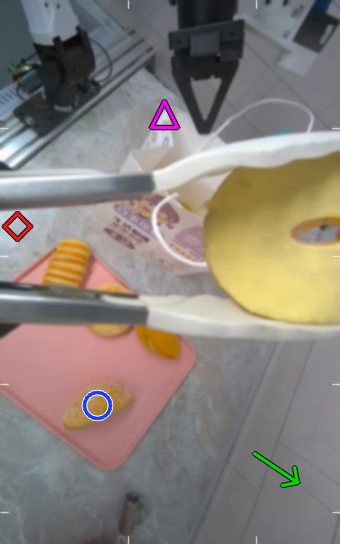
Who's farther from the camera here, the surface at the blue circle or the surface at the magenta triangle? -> the surface at the blue circle
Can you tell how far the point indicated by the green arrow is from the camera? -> 466 mm
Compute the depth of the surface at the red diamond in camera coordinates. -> 416 mm
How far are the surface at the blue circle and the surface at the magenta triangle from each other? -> 469 mm
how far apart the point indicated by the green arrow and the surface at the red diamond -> 683 mm
